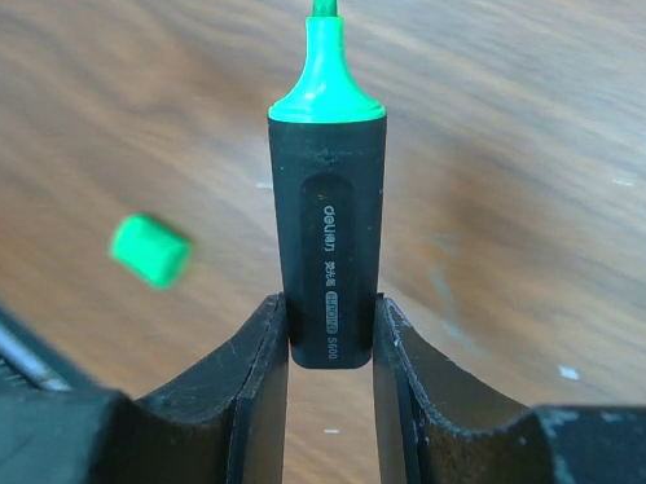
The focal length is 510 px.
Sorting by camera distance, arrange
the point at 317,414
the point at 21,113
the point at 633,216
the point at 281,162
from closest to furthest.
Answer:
the point at 281,162
the point at 633,216
the point at 317,414
the point at 21,113

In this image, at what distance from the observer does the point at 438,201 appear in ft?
0.681

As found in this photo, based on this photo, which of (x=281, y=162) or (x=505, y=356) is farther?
(x=505, y=356)

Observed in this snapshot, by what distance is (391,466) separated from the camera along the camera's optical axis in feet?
0.291

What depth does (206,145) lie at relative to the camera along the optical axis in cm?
24.0

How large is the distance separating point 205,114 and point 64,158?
9.0cm

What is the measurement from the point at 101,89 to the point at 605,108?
22.7cm

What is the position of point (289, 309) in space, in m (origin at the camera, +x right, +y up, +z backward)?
(-0.009, -0.018, -0.139)

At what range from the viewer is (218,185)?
0.242 meters

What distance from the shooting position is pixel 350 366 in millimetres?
145

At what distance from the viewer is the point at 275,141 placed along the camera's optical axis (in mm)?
117

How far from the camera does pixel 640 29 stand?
17.3 cm

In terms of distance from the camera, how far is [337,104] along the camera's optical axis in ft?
0.363

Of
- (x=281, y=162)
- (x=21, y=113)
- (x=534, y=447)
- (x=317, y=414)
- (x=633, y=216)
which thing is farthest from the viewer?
(x=21, y=113)

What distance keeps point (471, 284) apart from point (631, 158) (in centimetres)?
7.5

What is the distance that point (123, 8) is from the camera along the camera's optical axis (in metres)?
0.242

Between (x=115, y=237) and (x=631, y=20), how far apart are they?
247 millimetres

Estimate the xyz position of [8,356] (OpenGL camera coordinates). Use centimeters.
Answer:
(-19.4, -7.1, -31.5)

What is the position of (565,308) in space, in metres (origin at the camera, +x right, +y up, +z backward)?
(0.096, -0.026, -0.198)

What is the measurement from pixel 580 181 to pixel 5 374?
33.6cm

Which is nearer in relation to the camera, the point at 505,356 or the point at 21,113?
the point at 505,356

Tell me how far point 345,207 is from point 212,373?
0.051 metres

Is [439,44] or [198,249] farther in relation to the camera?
[198,249]
